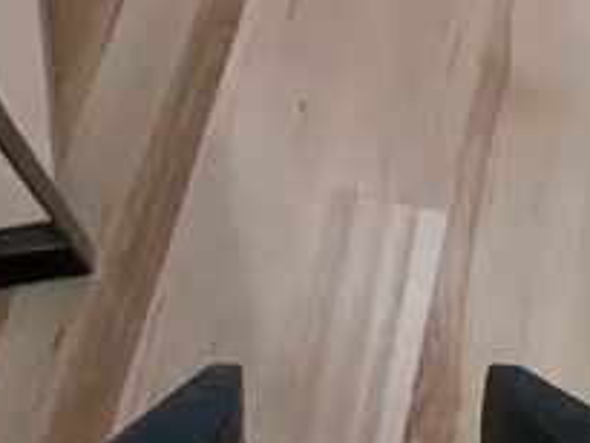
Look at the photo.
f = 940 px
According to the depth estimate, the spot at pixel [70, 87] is 0.33 m from the camera.
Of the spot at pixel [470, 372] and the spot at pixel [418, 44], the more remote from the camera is the spot at pixel [418, 44].
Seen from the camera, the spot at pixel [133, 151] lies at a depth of 0.32 m.
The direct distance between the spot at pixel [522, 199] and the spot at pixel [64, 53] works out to 0.17 m.
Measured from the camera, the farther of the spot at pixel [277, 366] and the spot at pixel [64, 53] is the spot at pixel [64, 53].
